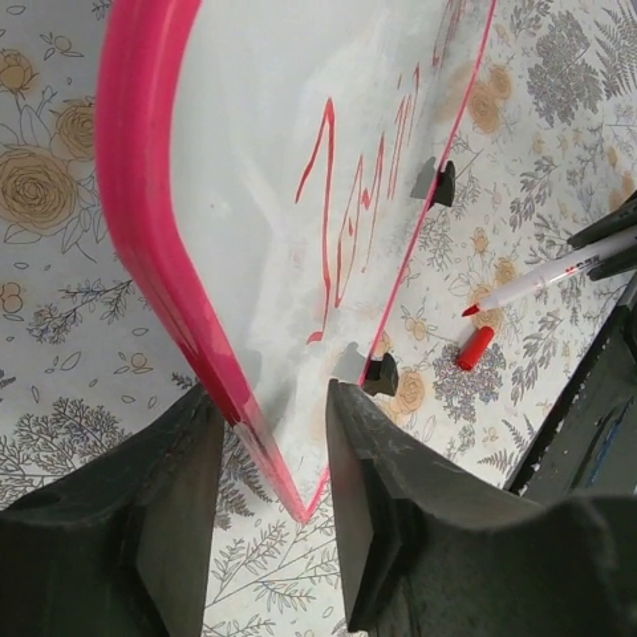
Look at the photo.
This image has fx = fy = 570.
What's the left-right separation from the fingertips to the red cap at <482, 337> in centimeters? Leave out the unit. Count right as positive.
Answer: 14.7
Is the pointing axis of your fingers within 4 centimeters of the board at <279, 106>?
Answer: No
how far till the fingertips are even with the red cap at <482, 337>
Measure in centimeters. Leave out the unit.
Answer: 18.0
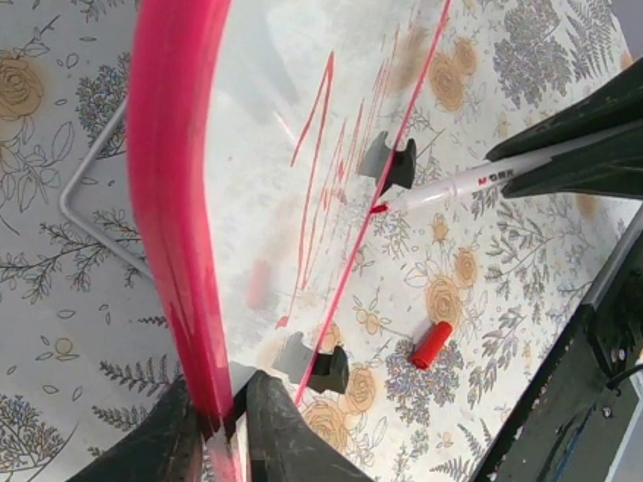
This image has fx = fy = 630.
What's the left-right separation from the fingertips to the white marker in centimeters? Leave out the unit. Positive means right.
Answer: 10.4
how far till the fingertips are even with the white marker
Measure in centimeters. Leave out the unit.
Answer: 12.6
